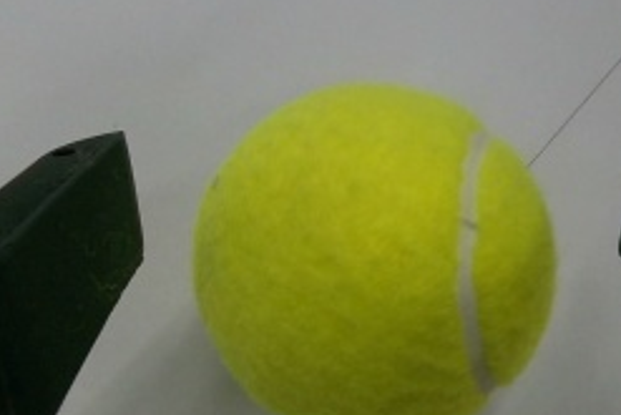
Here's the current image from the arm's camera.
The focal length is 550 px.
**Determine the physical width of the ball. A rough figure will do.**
about 6 centimetres

